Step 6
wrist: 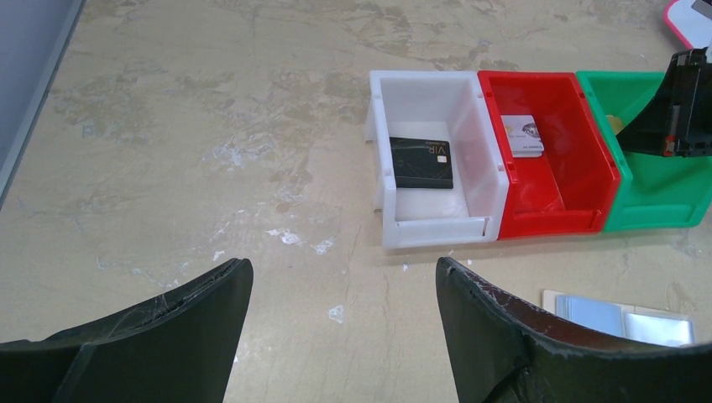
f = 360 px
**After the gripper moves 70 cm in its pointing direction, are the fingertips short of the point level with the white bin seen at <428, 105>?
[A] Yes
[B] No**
B

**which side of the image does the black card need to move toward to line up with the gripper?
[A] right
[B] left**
B

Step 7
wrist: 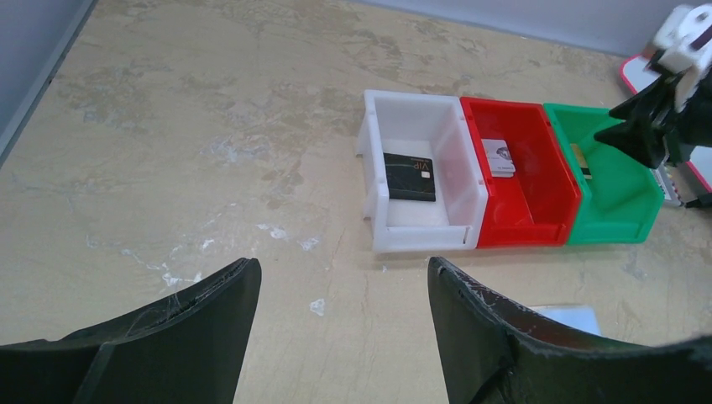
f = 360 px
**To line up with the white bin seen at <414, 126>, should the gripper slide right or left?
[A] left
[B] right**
B

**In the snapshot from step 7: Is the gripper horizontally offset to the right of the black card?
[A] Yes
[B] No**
B

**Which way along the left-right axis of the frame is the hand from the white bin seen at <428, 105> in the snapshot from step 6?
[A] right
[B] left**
B

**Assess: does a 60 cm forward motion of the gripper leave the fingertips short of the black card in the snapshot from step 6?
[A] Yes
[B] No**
B

